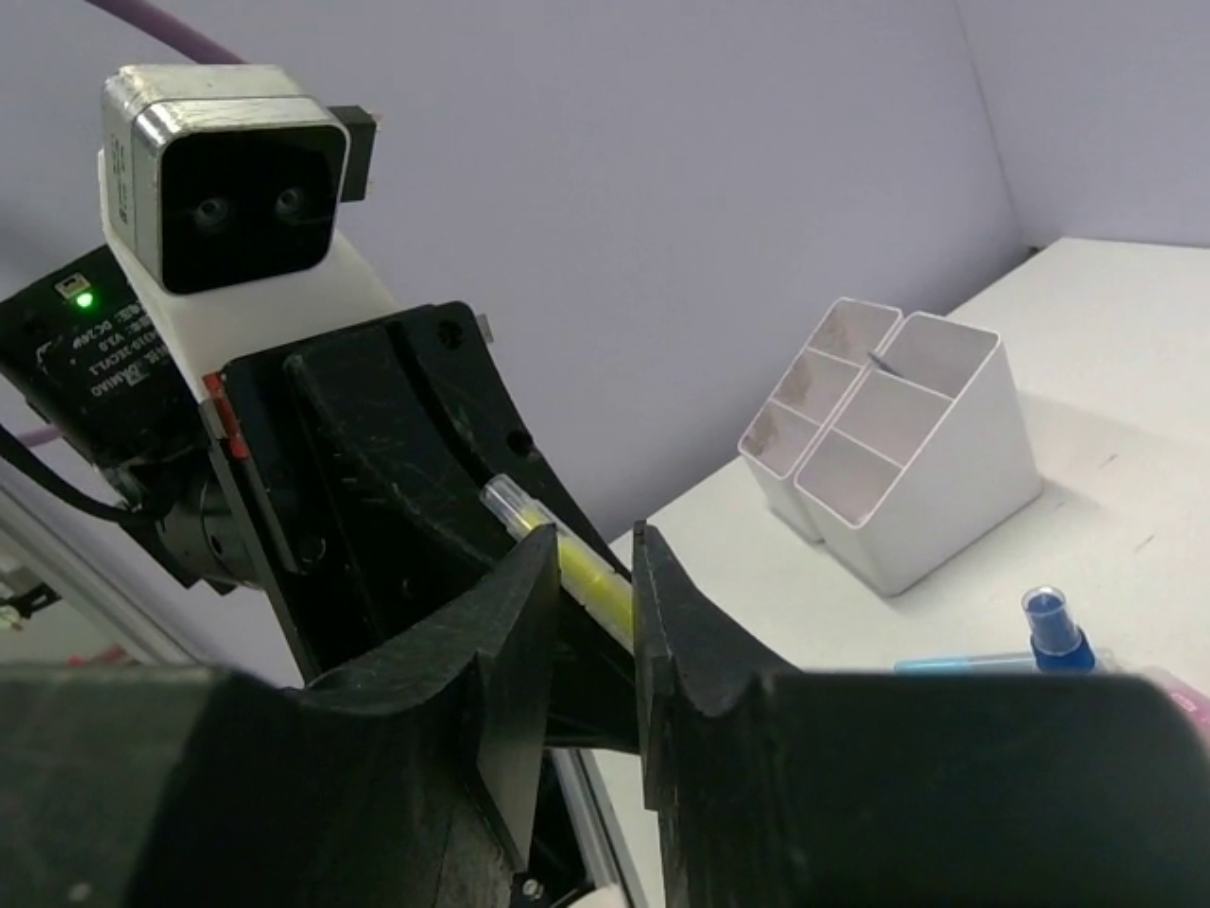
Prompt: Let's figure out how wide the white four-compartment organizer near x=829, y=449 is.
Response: around 21.8 cm

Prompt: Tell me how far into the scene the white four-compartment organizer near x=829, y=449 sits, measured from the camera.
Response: around 57.4 cm

